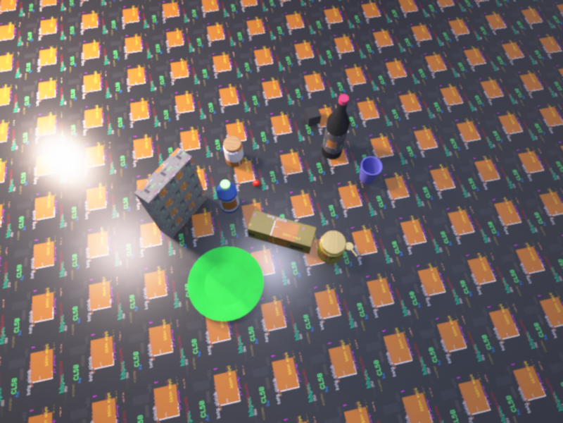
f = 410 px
distance from camera to the bottle at pixel (228, 197)?
1. 3.15 metres 2. 0.87 metres 3. 2.05 metres 4. 1.33 metres
4
Estimate the distance that separates the jar at pixel (233, 151) and the plate at pixel (225, 283).
1. 0.21 metres 2. 0.94 metres 3. 0.45 metres
3
What's the distance between the box at pixel (172, 193) and the bottle at pixel (228, 197)?
1. 0.38 metres 2. 0.19 metres
2
